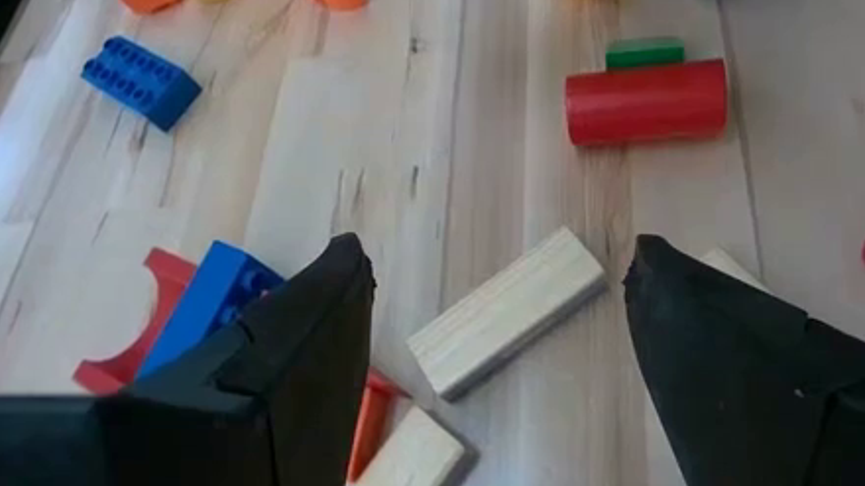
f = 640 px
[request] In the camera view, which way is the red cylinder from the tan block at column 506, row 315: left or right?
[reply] Right.
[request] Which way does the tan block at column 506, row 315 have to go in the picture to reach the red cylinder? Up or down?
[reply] Up.
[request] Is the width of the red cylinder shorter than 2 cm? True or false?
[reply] False.
